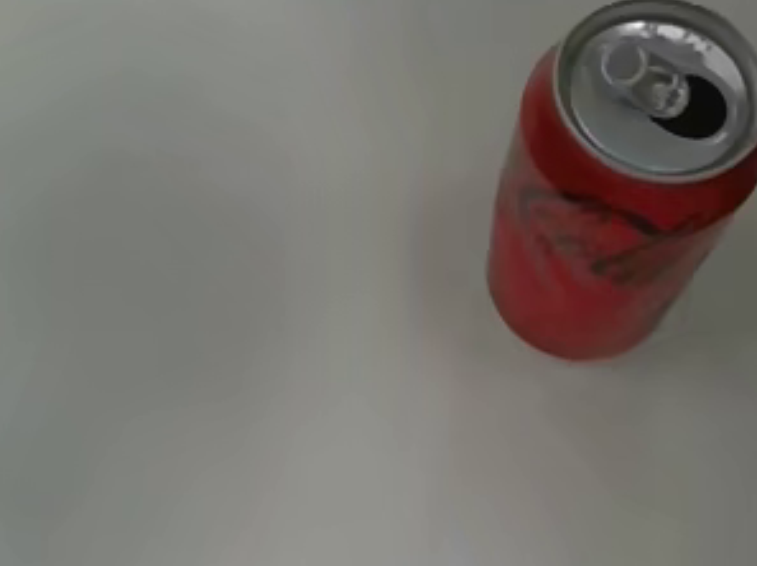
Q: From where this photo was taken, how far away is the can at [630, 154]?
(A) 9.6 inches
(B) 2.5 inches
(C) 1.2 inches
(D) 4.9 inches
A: A
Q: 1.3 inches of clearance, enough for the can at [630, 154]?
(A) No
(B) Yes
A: A
